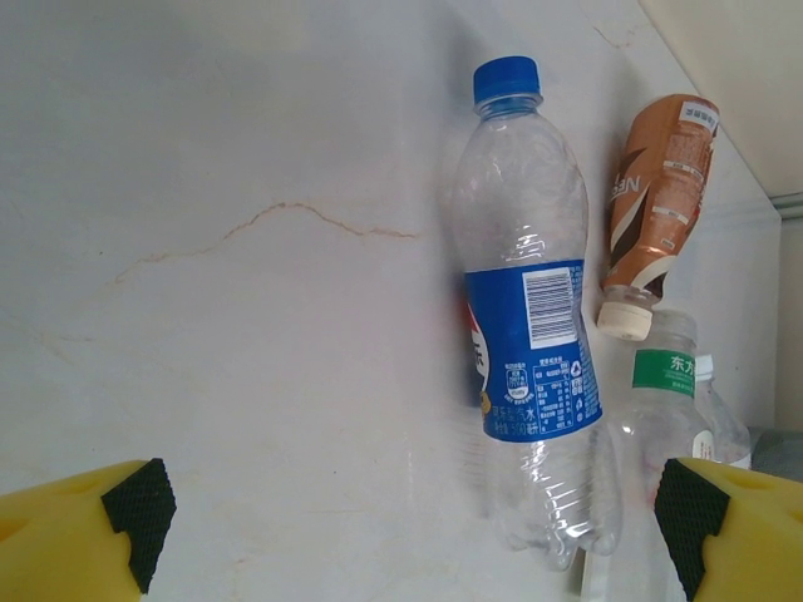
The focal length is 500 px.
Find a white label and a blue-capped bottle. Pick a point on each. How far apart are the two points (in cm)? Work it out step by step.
White label: pixel (698, 113), depth ≈ 31.8 cm
Blue-capped bottle: pixel (517, 210), depth ≈ 21.0 cm
Difference across the image ≈ 16.6 cm
Depth difference = 31.8 - 21.0 = 10.8 cm
Straight-line distance = √(difference across the image² + depth difference²) = √(16.6² + 10.8²) = 19.8 cm
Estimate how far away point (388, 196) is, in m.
0.220
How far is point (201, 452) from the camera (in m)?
0.163
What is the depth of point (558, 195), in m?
0.212
